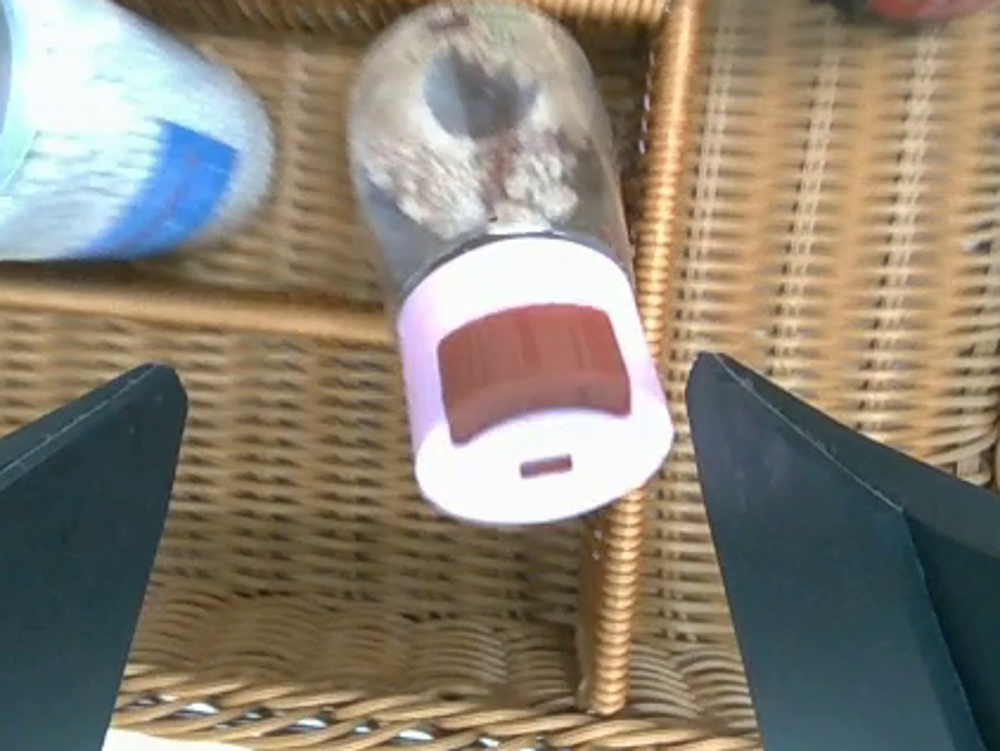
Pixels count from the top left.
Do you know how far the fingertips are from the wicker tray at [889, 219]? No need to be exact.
approximately 176 millimetres
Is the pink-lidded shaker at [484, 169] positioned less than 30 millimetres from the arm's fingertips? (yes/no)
no
